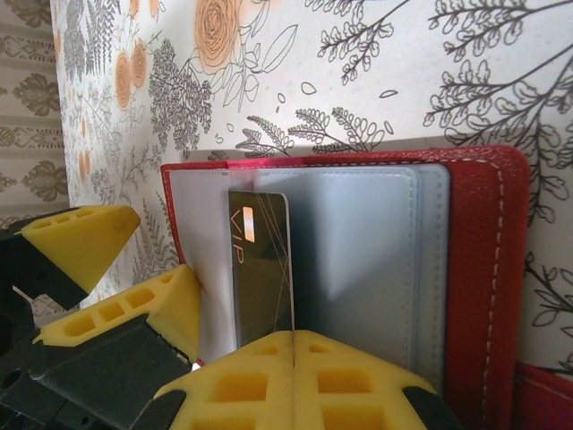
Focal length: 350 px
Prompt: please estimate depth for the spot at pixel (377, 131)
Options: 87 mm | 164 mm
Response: 87 mm

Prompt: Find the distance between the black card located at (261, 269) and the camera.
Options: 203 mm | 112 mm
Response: 112 mm

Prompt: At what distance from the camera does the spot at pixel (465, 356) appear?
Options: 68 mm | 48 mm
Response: 68 mm

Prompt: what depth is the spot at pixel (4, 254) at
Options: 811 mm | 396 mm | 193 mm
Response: 193 mm

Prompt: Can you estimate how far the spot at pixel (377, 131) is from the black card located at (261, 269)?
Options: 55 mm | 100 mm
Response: 55 mm

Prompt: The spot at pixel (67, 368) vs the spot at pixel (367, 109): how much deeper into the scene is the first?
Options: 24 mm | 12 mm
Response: 24 mm

